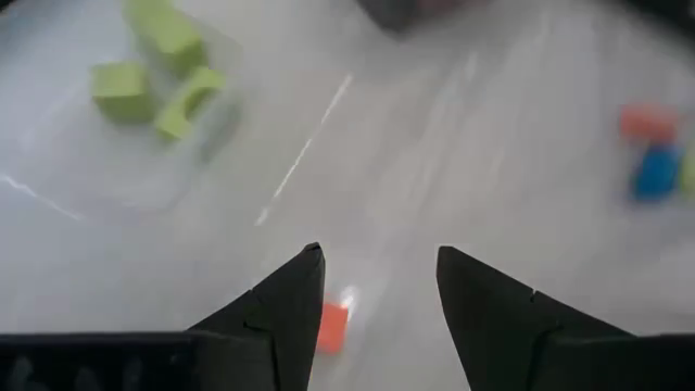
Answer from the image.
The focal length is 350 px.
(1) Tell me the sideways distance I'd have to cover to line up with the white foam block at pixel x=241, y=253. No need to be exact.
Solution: I don't see a white foam block.
(2) How far ahead of your fingertips is the lone red-orange block at pixel x=333, y=327, counting only the way the gripper faces? No need to be exact.
Solution: Depth-wise, along the approach, the lone red-orange block at pixel x=333, y=327 lies in front of the fingers by 85 millimetres.
